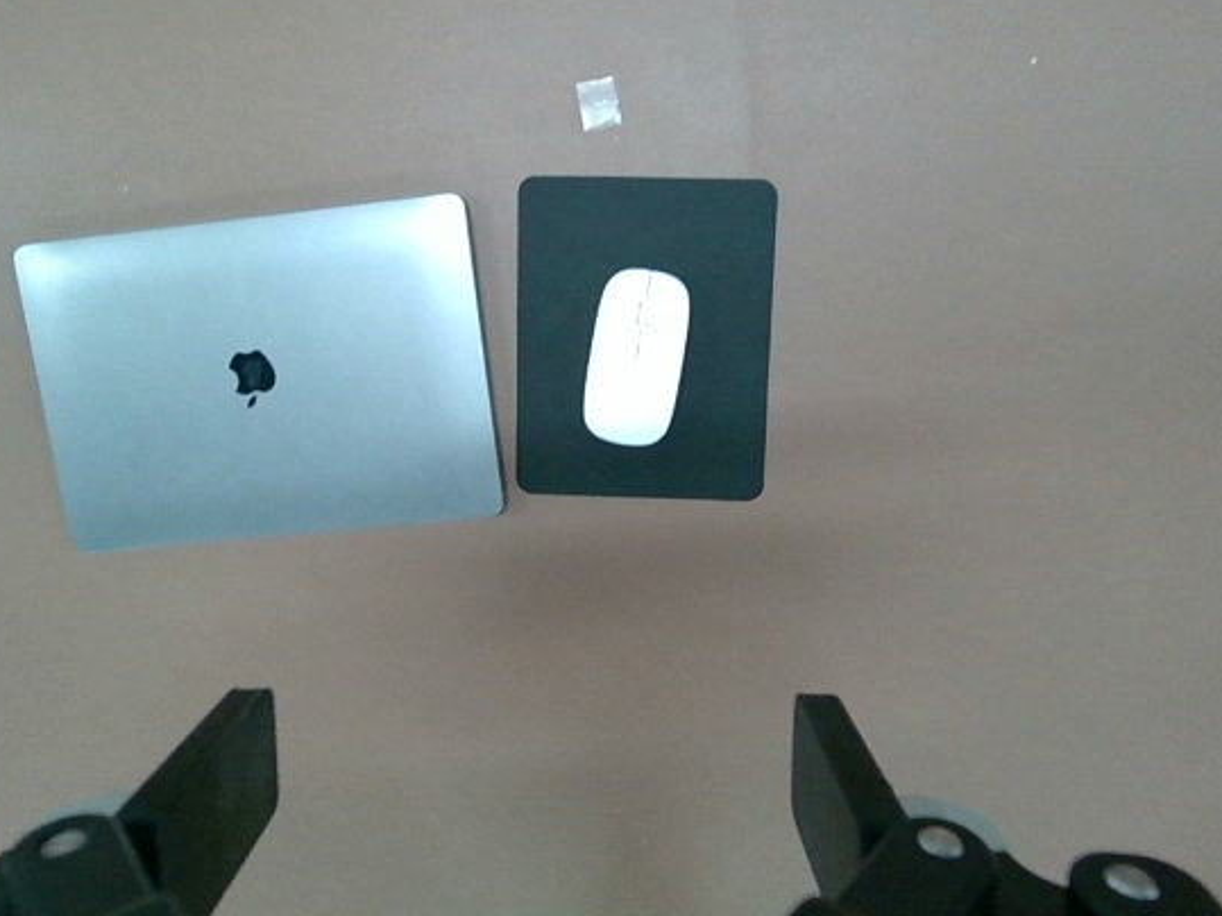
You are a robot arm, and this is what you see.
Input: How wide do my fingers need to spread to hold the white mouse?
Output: 6.1 cm.
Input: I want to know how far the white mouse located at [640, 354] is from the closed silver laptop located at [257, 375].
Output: 25.0 cm.
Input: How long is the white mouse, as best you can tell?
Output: 11.4 cm.
